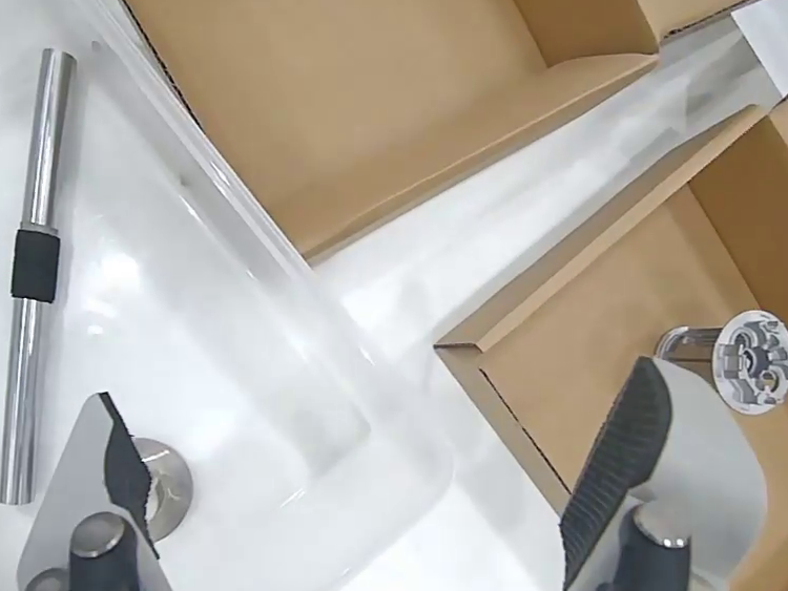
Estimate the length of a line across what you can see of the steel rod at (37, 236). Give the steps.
Physical span ≈ 23.0 cm
Opposite edges: (13, 504), (54, 50)
Apparent span = sqrt((54 - 13)^2 + (504 - 50)^2) = 456 px
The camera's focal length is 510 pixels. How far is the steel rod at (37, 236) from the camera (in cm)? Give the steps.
Distance = focal length * physical span / apparent span = 510 * 23.0 / 456 = 25.7 cm
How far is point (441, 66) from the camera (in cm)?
30.0
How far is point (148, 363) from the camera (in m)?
0.270
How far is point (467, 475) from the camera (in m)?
0.310
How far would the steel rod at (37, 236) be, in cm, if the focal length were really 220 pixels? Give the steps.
Distance = focal length * physical span / apparent span = 220 * 23.0 / 456 = 11.1 cm
